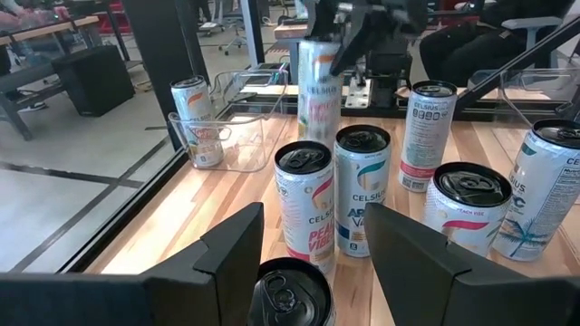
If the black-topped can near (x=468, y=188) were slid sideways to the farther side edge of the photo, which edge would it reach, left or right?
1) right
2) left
2)

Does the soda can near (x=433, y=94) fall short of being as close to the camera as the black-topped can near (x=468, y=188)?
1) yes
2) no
1)

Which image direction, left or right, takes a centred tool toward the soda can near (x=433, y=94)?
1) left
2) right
2)

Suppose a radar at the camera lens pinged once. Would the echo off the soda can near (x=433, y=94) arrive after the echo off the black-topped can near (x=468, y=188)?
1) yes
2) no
1)

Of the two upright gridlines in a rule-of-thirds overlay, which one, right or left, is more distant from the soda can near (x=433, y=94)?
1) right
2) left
2)

